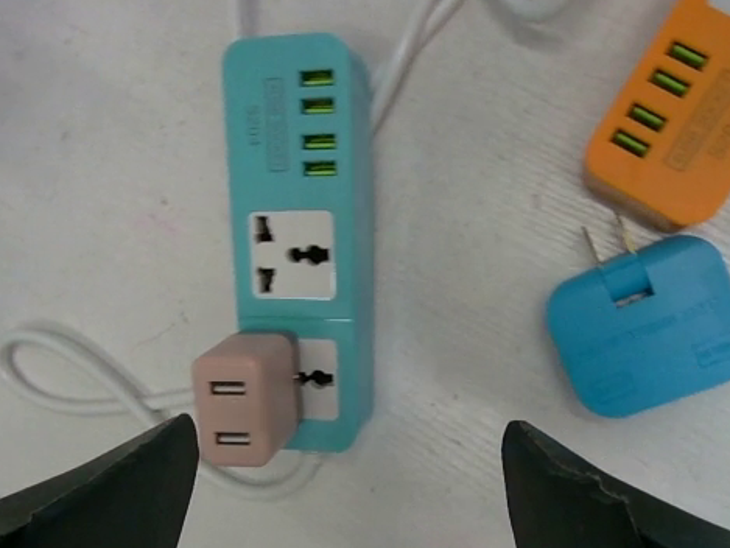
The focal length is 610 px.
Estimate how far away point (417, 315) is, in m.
0.265
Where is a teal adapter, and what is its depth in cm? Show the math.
Location: (296, 87)
Opposite edges: (295, 34), (310, 450)
Size in pixels = √((310 − 295)² + (450 − 34)²) = 416 px
True size ≈ 15.7 cm
Distance = focal length × true size / size in pixels = 610 × 15.7 / 416 = 23.0 cm
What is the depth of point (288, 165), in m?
0.227
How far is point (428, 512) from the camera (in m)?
0.275
